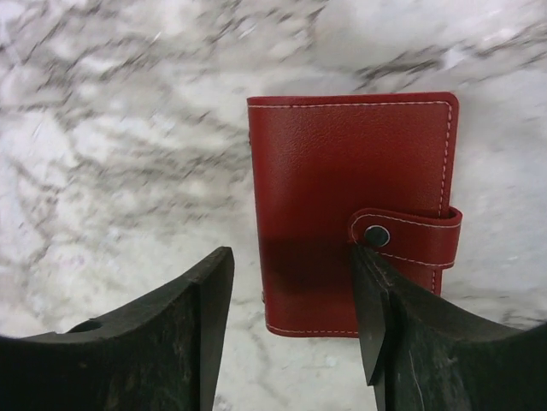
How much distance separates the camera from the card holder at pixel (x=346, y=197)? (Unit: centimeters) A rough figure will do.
13 cm from the camera.
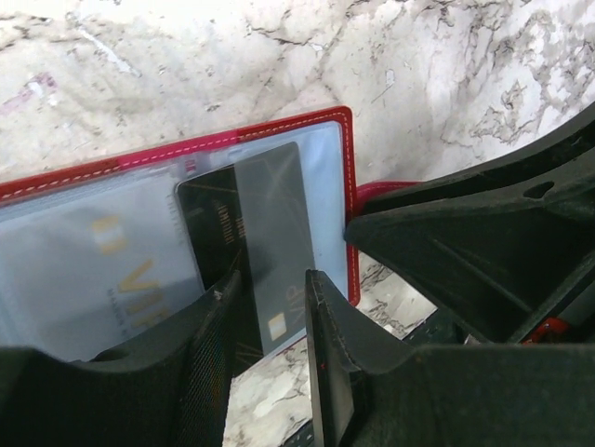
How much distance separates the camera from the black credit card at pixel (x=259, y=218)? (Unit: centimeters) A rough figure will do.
16 cm from the camera.
